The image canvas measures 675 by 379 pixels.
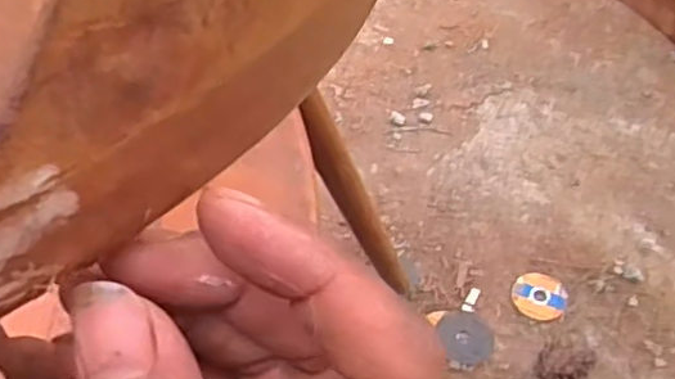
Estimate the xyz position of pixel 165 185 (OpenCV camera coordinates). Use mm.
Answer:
(-30, -1, 136)

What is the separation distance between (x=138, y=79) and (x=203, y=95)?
0.053ft

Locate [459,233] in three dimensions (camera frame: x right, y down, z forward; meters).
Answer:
(0.156, 0.056, 0.964)

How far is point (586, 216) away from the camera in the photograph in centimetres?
97.1

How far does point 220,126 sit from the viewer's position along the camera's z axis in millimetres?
140

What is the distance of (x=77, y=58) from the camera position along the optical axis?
0.342 feet

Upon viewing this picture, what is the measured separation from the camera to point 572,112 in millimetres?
1131

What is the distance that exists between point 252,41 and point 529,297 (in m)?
0.806

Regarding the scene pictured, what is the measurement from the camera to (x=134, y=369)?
0.446 ft

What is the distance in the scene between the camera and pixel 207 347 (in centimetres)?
17.1

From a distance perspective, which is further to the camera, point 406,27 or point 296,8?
point 406,27

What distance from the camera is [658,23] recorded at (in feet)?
4.078

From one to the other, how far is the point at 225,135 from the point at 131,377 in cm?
4.5

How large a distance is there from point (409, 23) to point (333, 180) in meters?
0.663

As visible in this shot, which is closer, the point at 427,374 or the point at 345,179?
the point at 427,374

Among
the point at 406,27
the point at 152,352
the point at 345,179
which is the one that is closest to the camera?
the point at 152,352

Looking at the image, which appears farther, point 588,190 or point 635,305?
point 588,190

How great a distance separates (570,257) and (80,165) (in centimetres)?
87.5

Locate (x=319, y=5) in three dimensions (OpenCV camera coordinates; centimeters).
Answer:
(-0.3, -3.6, 14.8)

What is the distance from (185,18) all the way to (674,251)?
930mm

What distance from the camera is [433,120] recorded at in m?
1.143

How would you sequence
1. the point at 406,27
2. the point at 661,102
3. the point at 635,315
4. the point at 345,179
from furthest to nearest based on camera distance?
the point at 406,27, the point at 661,102, the point at 635,315, the point at 345,179

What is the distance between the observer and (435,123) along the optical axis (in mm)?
1134
